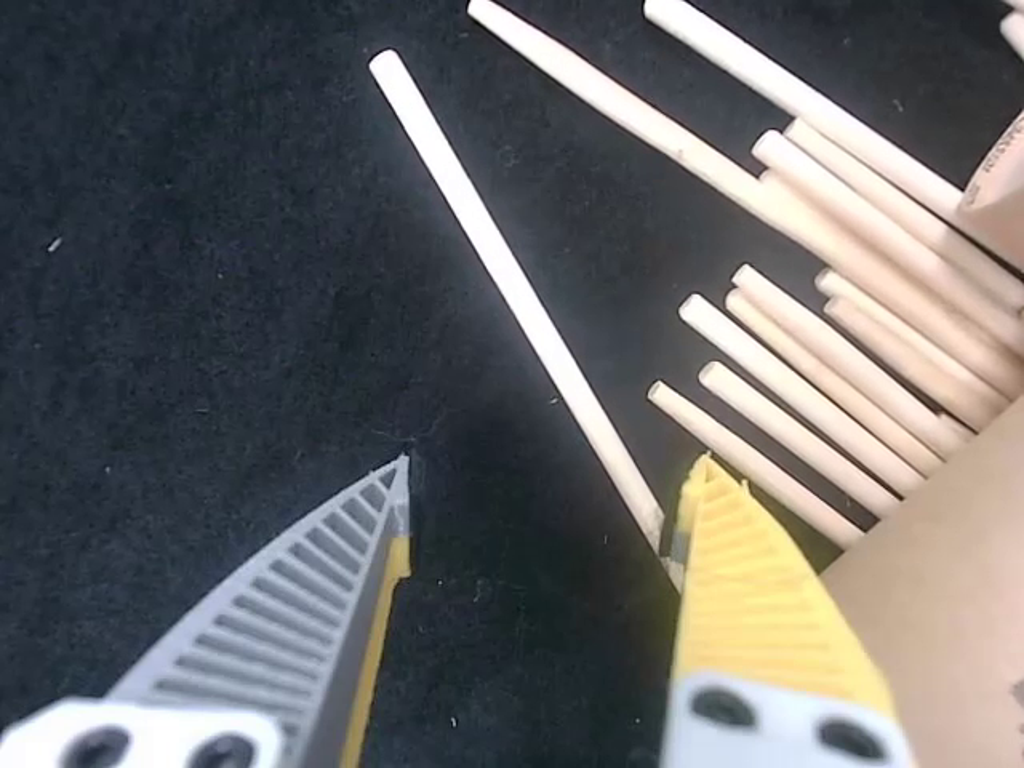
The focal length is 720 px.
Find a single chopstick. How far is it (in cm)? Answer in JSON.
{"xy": [512, 290], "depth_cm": 14.4}
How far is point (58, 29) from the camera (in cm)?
13.5
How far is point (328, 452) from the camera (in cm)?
14.5
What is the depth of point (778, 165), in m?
0.143
